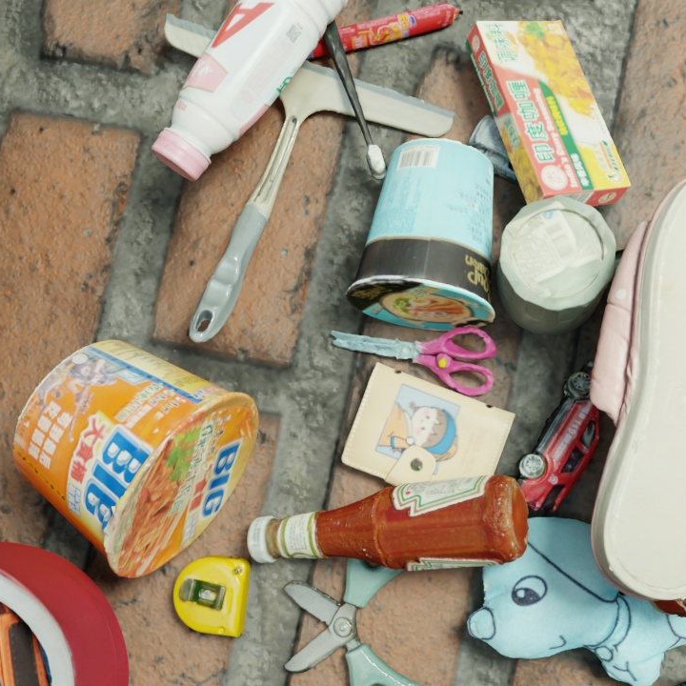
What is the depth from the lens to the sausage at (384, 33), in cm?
71.3
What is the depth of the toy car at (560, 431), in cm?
64.3
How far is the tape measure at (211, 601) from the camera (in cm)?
66.4
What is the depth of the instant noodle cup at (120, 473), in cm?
62.9
